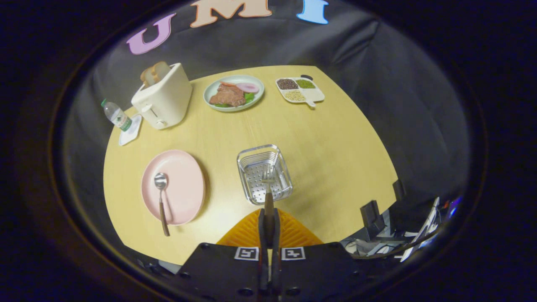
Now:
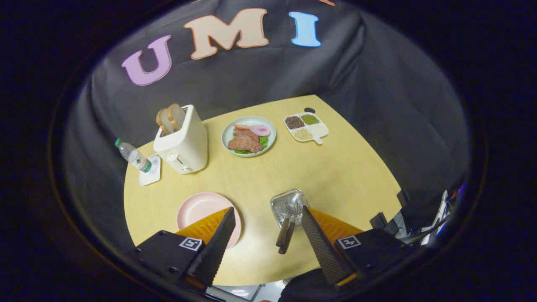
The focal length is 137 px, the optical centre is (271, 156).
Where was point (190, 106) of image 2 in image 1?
[177, 64]
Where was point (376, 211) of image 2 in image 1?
[368, 197]
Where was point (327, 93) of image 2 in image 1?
[329, 67]
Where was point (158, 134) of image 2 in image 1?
[140, 89]
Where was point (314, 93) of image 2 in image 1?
[315, 65]
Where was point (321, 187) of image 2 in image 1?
[307, 153]
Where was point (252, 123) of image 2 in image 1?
[240, 81]
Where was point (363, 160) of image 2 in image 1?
[360, 134]
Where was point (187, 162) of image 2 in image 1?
[162, 115]
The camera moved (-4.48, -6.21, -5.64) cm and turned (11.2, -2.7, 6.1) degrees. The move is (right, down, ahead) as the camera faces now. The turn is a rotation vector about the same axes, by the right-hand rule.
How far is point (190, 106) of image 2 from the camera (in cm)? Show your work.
In image 1: (177, 64)
Lens distortion: too large to triangulate
Estimated depth: about 40.0 cm
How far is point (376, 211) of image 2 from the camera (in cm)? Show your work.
In image 1: (368, 197)
Lens distortion: too large to triangulate
Estimated depth: about 31.9 cm
